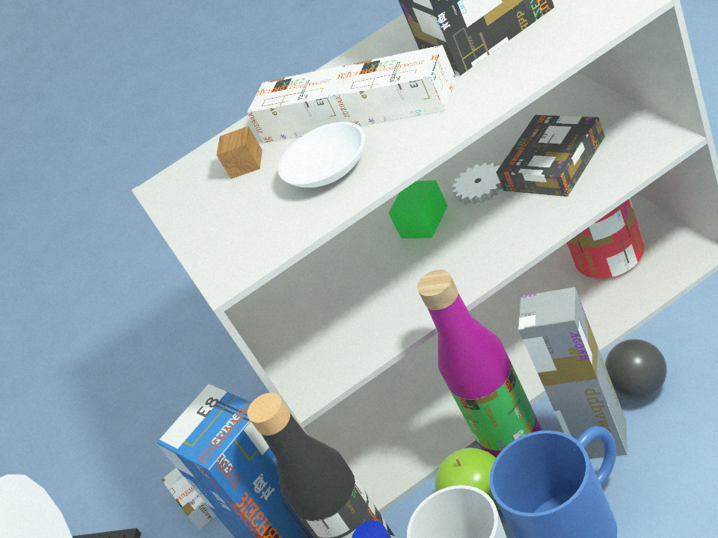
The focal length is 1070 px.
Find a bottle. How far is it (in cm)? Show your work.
Location: (476, 368)
Opposite edges: (442, 375), (502, 344)
Span in pixels = √((502 − 442)² + (375 − 344)²) = 68 px
Actual span ≈ 5.9 cm
Distance = focal length × actual span / span in pixels = 1070 × 5.9 / 68 = 92.8 cm
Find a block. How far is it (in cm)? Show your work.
Location: (239, 152)
Opposite edges: (231, 131), (246, 173)
Span in pixels = √((246 − 231)² + (173 − 131)²) = 45 px
Actual span ≈ 4.0 cm
Distance = focal length × actual span / span in pixels = 1070 × 4.0 / 45 = 95.1 cm
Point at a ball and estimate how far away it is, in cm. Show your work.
Location: (636, 369)
Opposite edges: (626, 340), (648, 397)
Span in pixels = √((648 − 626)² + (397 − 340)²) = 61 px
Actual span ≈ 5.5 cm
Distance = focal length × actual span / span in pixels = 1070 × 5.5 / 61 = 96.5 cm
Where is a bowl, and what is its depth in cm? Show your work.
Location: (322, 155)
Opposite edges: (280, 177), (364, 135)
Span in pixels = √((364 − 280)² + (177 − 135)²) = 94 px
Actual span ≈ 8.0 cm
Distance = focal length × actual span / span in pixels = 1070 × 8.0 / 94 = 91.1 cm
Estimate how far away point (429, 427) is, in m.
1.079
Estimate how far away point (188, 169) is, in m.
1.021
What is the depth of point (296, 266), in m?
1.102
